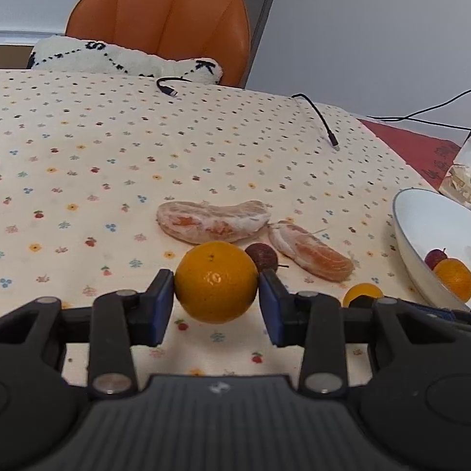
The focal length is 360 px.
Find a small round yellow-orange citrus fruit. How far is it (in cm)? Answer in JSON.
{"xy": [216, 278], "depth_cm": 14.3}
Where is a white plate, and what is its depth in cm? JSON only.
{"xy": [429, 221], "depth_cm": 34.3}
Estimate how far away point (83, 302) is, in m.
0.184
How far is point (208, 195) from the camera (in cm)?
30.0
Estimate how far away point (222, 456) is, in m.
0.043
